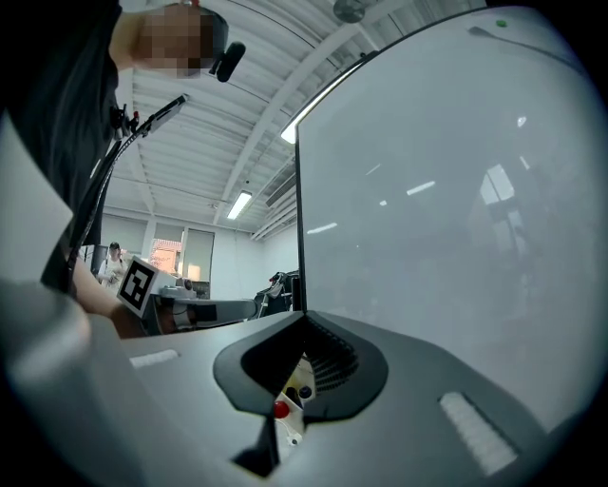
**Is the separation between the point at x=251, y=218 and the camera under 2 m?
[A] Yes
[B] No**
B

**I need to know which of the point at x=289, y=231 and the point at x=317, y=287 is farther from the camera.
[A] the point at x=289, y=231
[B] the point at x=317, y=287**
A

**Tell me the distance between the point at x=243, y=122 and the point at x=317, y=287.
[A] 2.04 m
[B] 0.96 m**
A

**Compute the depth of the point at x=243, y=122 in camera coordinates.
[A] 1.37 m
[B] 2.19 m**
A

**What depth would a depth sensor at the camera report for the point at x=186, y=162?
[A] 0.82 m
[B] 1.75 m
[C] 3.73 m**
B

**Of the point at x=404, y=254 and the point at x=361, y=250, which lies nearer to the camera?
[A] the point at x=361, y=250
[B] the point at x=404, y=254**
B

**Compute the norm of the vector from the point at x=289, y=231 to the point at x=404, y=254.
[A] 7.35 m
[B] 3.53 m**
B

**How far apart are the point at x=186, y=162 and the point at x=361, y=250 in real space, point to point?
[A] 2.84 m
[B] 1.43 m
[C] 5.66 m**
A

